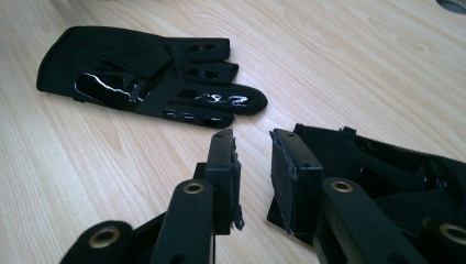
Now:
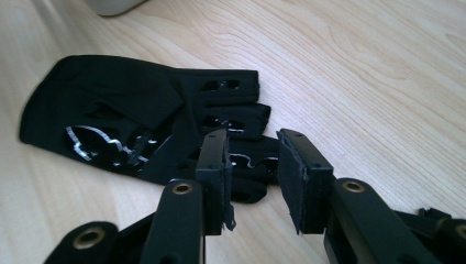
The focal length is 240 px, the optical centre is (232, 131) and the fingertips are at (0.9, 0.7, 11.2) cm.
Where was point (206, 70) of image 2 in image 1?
[189, 38]
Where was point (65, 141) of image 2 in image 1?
[77, 87]
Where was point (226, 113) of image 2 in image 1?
[205, 67]
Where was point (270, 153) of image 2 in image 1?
[237, 93]
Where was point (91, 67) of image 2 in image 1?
[95, 35]
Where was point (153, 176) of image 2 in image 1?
[148, 111]
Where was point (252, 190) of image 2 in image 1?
[222, 117]
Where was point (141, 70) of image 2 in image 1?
[137, 38]
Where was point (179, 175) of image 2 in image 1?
[169, 108]
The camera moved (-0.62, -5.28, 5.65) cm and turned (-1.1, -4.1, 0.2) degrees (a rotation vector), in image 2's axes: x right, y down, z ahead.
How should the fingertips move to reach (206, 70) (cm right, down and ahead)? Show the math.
Match in image 1: (189, 38)
Lens distortion: small
With the camera's turn undone = (189, 38) rotated by (1.1, 4.1, -0.2) degrees = (206, 34)
Parallax in y = 34 − 70 = -36 px
Pixels from centre = 34 − 131 = -97 px
Depth = (focal length × move down − pixels from centre × move ahead) / parallax = (240 × (-5.28) − (-97) × 5.65) / (-36) = (-1267.2 − (-548.05)) / (-36) = -719.15 / (-36) = 20.0 cm
Right of the camera = (x − centre x) × depth / focal length = (206 − 232) × 20.0 / 240 = -2.2 cm
Down from the camera = (y − centre y) × depth / focal length = (70 − 131) × 20.0 / 240 = -5.1 cm
From the fingertips = (right, down, depth) − fingertips = (-2.2, -5.1, 20.0) − (0.9, 0.7, 11.2) = (-3.1, -5.8, 8.8) cm
Between the fingers? no
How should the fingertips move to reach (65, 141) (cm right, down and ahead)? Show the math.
Match in image 1: (77, 87)
Lens distortion: small
With the camera's turn undone = (77, 87) rotated by (1.1, 4.1, -0.2) degrees = (100, 85)
Parallax in y = 85 − 141 = -56 px
Pixels from centre = 85 − 131 = -46 px
Depth = (focal length × move down − pixels from centre × move ahead) / parallax = (240 × (-5.28) − (-46) × 5.65) / (-56) = (-1267.2 − (-259.9)) / (-56) = -1007.3 / (-56) = 18.0 cm
Right of the camera ≈ -12.7 cm
Down from the camera ≈ 0.7 cm
From the fingertips = (right, down, depth) − fingertips = (-12.7, 0.7, 18.0) − (0.9, 0.7, 11.2) = (-13.6, 0.0, 6.8) cm
Between the fingers? no
